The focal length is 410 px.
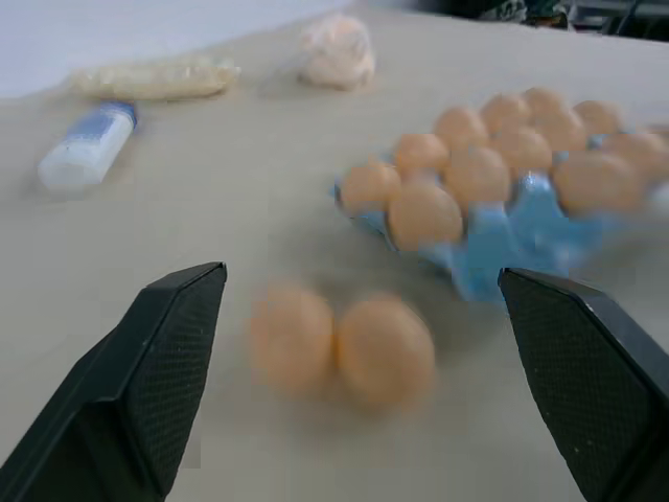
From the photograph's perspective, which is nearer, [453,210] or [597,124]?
[453,210]

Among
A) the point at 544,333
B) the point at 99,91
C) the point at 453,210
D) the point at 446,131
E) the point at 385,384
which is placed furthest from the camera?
the point at 99,91

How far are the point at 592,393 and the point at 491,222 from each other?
13.6 centimetres

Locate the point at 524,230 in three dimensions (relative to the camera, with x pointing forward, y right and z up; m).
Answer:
(0.203, 0.094, 0.011)

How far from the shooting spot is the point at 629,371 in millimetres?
60

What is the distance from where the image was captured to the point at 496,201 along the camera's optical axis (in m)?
0.207

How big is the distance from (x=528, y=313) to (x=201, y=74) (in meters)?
0.471

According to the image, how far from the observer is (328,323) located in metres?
0.160

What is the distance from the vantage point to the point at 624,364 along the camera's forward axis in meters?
0.061

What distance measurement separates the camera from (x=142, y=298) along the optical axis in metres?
0.073

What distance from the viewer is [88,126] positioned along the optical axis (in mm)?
329

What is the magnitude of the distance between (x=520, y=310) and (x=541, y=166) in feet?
0.553

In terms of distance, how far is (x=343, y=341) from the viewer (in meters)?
0.156

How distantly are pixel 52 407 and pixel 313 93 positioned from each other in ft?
1.413

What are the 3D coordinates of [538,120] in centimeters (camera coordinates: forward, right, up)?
(28.2, 14.1, 9.1)

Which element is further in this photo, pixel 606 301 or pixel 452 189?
pixel 452 189

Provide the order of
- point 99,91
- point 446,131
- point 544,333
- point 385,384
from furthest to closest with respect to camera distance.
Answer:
1. point 99,91
2. point 446,131
3. point 385,384
4. point 544,333

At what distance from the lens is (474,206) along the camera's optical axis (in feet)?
0.682

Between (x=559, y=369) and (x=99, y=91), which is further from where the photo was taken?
(x=99, y=91)

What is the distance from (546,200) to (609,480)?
16.7 centimetres

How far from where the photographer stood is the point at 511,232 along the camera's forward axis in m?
0.195

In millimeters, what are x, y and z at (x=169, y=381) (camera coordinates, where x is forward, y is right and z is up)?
(69, -28, -22)

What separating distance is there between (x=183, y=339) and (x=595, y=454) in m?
0.072
